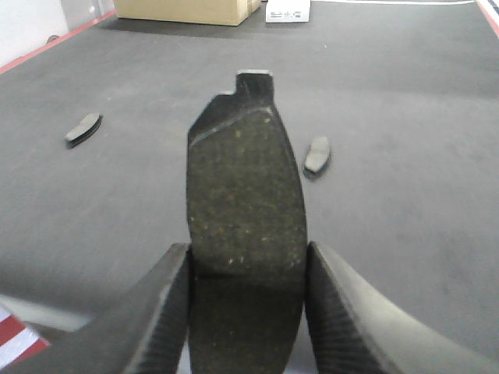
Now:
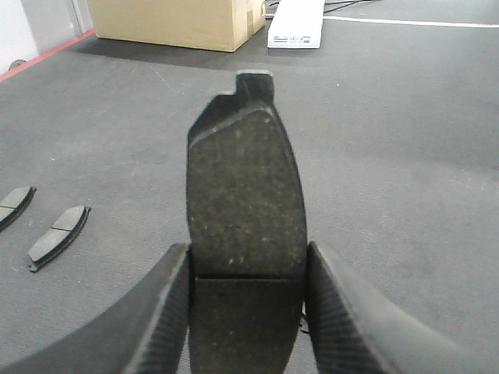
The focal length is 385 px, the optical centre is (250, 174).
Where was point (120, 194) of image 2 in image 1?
[168, 117]
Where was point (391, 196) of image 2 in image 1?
[367, 111]
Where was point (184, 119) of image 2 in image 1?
[206, 71]
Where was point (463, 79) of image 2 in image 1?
[423, 40]
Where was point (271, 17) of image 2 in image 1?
[266, 1]
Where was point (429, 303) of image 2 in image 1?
[393, 162]
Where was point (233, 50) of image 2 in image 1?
[237, 24]
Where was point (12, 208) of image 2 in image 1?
[91, 125]
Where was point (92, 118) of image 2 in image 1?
[131, 72]
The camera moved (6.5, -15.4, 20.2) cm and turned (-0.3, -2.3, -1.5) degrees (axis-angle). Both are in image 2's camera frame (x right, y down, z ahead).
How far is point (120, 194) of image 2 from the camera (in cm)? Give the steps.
In image 1: (168, 117)
Lens distortion: small
Without the rotation = (168, 117) rotated by (0.3, 2.3, 1.5) degrees = (185, 113)
Shift in y = 113 − 194 = -81 px
Pixels from centre = 113 − 174 = -61 px
Depth = (focal length × move down − pixels from centre × move ahead) ÷ shift = (385 × (-15.4) − (-61) × 20.2) ÷ (-81) = (-5929 − (-1232.2)) ÷ (-81) = -4696.8 ÷ (-81) = 58.0 cm
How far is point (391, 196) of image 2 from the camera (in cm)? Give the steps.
In image 1: (367, 111)
Lens distortion: small
Without the rotation = (367, 111) rotated by (0.3, 2.3, 1.5) degrees = (386, 111)
Shift in y = 111 − 196 = -85 px
Pixels from centre = 111 − 174 = -63 px
Depth = (focal length × move down − pixels from centre × move ahead) ÷ shift = (385 × (-15.4) − (-63) × 20.2) ÷ (-85) = (-5929 − (-1272.6)) ÷ (-85) = -4656.4 ÷ (-85) = 54.8 cm
